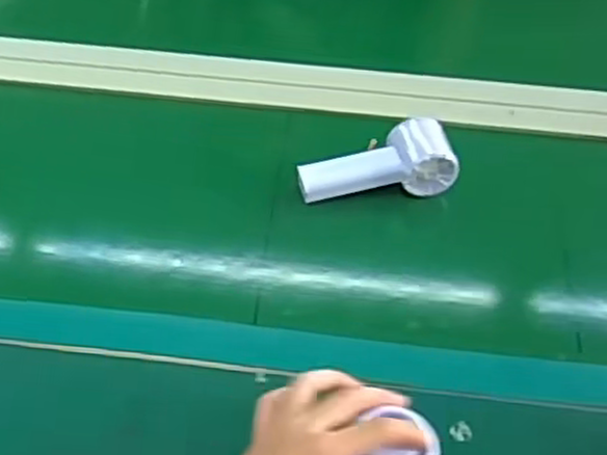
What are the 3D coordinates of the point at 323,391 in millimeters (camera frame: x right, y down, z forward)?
(14, 112, 540)

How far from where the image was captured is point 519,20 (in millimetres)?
1663

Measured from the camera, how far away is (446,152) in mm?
763

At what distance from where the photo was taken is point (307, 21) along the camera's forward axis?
173.8 centimetres

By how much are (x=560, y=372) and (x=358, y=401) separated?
8.71 inches

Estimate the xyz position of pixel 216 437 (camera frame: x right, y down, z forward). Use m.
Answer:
(-0.068, 0.164, 0.615)

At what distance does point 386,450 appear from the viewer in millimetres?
514

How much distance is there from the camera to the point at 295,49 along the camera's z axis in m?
1.794

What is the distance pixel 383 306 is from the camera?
694 millimetres

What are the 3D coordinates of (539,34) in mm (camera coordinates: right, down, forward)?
(502, -411, 1680)

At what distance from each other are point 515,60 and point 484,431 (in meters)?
1.299

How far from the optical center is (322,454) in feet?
1.575

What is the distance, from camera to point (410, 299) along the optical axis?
688 mm

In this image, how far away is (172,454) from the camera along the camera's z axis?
61.6 centimetres
